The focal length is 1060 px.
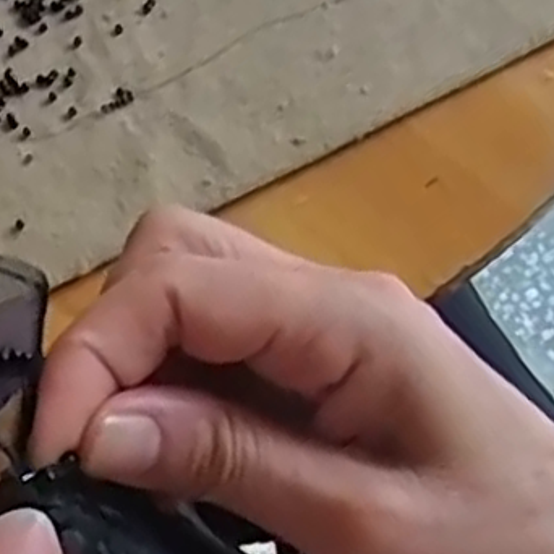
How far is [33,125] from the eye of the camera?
0.430 m

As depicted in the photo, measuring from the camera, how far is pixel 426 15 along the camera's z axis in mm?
456

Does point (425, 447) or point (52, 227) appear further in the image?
point (52, 227)

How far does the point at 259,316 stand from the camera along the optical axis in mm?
196

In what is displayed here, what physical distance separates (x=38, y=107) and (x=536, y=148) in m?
0.203

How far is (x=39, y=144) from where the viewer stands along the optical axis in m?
0.426

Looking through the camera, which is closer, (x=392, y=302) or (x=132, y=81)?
(x=392, y=302)

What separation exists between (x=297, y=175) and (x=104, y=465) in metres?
0.250

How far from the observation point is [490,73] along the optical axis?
1.473ft

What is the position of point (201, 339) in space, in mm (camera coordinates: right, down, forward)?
(-14, 12, 198)

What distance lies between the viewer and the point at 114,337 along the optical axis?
7.60 inches

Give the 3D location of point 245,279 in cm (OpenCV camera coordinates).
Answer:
(-0.6, 0.0, 19.8)

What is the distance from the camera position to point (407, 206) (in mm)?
427

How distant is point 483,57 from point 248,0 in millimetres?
101

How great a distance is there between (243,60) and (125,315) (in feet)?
0.888

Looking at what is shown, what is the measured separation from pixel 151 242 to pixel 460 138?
25.1 cm

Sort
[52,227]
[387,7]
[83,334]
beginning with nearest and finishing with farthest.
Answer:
[83,334]
[52,227]
[387,7]

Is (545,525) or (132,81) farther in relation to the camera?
(132,81)

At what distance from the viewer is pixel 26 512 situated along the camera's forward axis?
0.597ft

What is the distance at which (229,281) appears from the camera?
19.7 centimetres

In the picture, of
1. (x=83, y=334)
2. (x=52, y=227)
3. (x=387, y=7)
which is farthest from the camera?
(x=387, y=7)

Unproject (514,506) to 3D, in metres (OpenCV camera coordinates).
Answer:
(0.044, 0.043, 0.202)

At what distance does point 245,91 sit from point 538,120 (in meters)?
0.119
